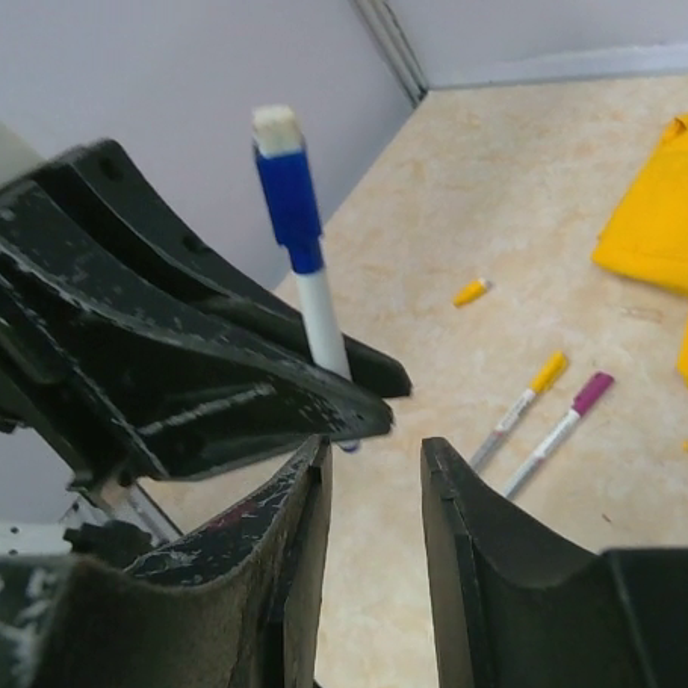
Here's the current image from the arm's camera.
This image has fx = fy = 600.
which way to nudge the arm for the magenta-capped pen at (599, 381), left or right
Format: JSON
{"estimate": "right"}
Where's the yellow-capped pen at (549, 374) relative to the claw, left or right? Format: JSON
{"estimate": "right"}
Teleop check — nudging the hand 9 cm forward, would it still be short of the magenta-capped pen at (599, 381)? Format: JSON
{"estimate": true}
